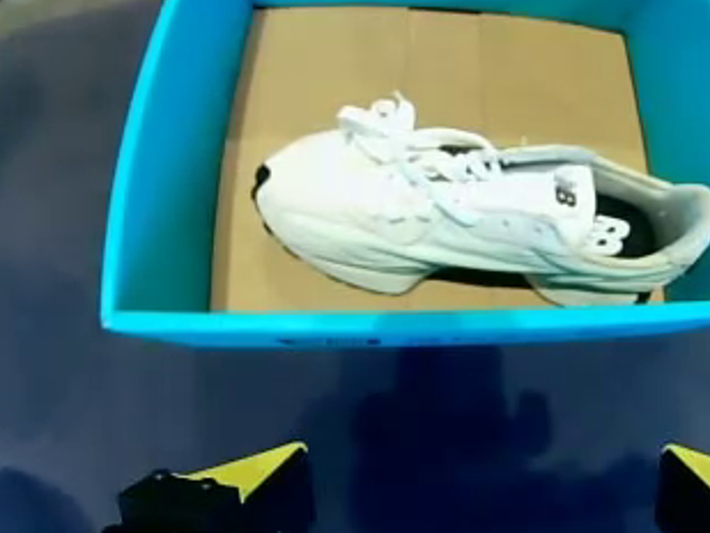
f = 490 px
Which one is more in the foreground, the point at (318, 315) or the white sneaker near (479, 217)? the point at (318, 315)
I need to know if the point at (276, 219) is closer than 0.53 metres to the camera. yes
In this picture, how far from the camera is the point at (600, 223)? ~0.298 metres
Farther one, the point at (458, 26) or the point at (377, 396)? the point at (458, 26)
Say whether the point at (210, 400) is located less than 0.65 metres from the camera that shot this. yes
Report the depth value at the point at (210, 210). ~0.352 metres
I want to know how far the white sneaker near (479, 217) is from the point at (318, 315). ~0.102 metres
